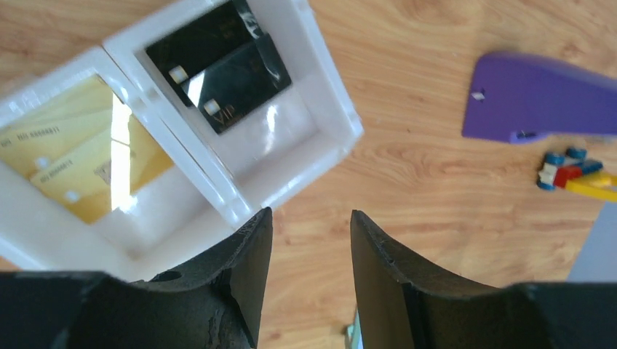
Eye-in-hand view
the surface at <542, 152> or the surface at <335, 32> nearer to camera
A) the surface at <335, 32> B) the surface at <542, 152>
A) the surface at <335, 32>
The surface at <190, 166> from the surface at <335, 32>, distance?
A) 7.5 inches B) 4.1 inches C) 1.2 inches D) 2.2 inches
A) 7.5 inches
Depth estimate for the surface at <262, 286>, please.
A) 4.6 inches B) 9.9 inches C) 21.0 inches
A) 4.6 inches
